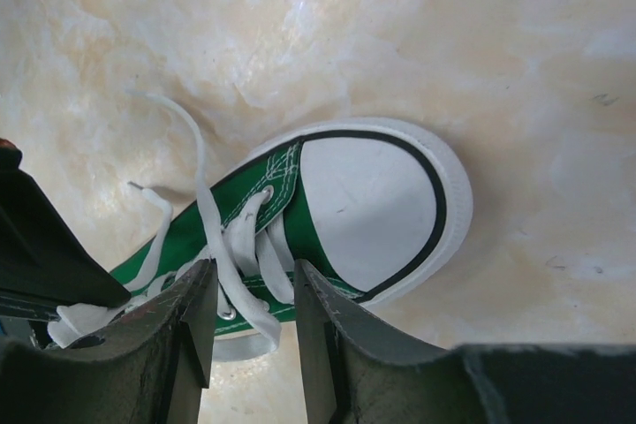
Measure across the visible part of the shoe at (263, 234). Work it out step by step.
Physical size ≈ 10.4 cm
Endpoints: (251, 357), (273, 139)
Size in the image = √((273 − 251)² + (357 − 139)²) = 219 px
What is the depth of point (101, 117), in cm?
28.4
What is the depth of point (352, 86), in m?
0.19
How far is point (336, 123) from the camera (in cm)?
16.8
